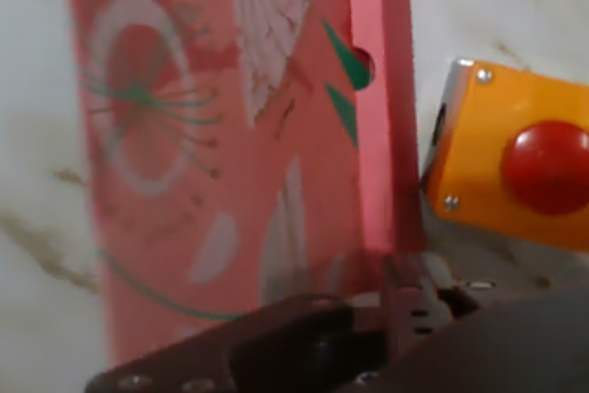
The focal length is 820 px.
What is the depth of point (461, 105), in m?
0.361
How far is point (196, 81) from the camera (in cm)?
27.8
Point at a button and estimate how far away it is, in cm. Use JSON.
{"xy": [551, 159], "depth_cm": 34.1}
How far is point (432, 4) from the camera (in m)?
0.420
